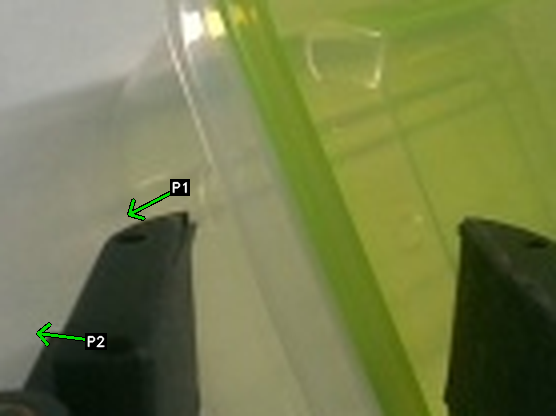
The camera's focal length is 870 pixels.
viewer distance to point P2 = 12.0 centimetres
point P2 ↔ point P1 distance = 2.5 centimetres
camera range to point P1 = 13.6 centimetres
